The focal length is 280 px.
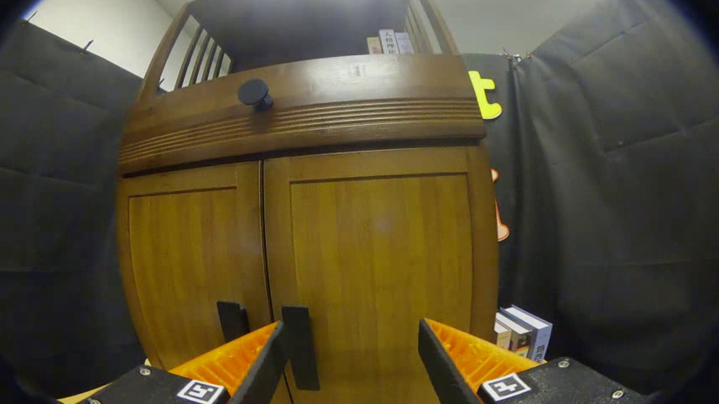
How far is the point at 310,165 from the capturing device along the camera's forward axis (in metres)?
0.32

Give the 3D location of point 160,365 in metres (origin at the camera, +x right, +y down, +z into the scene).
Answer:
(-0.352, 0.331, 0.294)

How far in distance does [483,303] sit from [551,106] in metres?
0.97

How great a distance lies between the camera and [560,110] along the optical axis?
75.5cm

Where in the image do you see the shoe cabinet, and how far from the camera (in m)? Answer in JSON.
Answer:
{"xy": [307, 231], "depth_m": 0.311}

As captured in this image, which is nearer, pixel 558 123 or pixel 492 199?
pixel 492 199

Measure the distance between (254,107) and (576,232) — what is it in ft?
3.15

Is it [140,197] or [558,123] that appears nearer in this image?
[140,197]

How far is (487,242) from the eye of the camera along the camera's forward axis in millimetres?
303

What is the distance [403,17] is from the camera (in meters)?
0.61

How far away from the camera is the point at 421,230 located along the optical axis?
0.31 m

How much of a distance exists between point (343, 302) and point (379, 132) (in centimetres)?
23.5

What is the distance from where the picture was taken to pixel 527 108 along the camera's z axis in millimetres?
963

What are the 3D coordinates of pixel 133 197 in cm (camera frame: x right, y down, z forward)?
(-35.8, -1.0, 31.9)

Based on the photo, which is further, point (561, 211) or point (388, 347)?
point (561, 211)

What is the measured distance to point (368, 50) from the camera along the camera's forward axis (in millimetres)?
623

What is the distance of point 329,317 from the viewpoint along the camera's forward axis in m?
0.30

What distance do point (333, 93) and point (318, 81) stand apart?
0.03m
